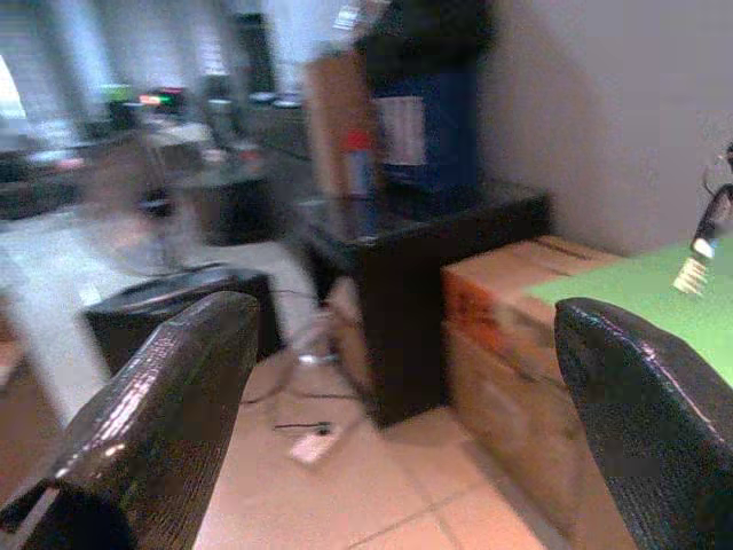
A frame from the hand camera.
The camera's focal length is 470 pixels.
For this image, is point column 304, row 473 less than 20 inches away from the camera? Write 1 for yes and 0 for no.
0
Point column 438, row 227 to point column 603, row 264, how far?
about 12.4 inches
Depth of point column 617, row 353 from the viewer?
about 3.2 inches
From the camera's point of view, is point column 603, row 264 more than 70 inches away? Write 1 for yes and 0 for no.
0
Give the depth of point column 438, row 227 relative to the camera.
about 36.2 inches
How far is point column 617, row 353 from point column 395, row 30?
about 40.0 inches
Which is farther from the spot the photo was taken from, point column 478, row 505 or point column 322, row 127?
point column 322, row 127
